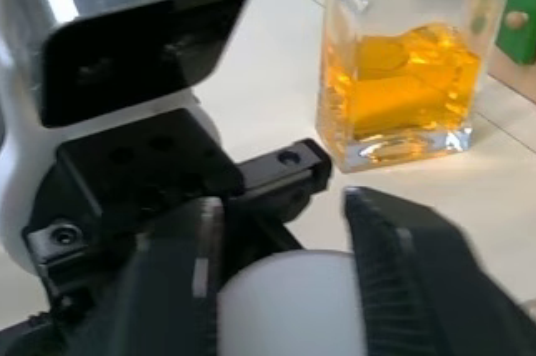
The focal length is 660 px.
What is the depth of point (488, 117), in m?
0.46
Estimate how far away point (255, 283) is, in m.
0.10
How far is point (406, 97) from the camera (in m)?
0.40
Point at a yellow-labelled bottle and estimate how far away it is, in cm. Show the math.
Pixel: (411, 19)
Endpoints: (324, 43), (485, 57)
Size in the image = √((485 - 324)² + (57 - 43)²) = 162 px
Real size ≈ 9.6 cm
Depth = focal length × real size / size in the image = 660 × 9.6 / 162 = 39.1 cm
